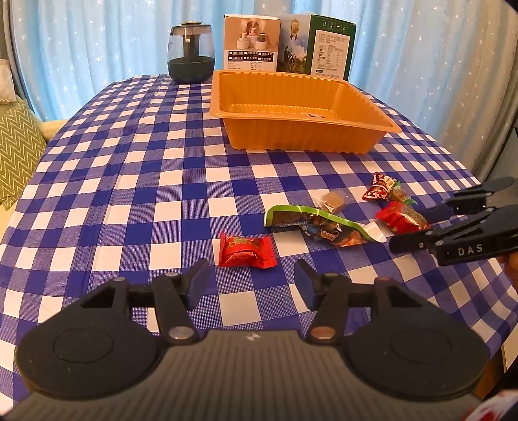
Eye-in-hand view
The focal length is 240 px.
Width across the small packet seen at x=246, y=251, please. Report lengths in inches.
I'd say 0.9 in.

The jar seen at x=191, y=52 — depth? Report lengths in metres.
Around 0.525 m.

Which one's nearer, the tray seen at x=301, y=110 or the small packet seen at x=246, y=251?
Closer: the small packet

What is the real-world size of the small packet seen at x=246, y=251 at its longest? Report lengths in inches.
Looks like 1.8 in.

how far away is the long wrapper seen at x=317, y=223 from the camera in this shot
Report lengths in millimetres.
Looks like 205 mm.

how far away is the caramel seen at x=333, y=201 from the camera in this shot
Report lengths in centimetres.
It's 25.2 cm away.

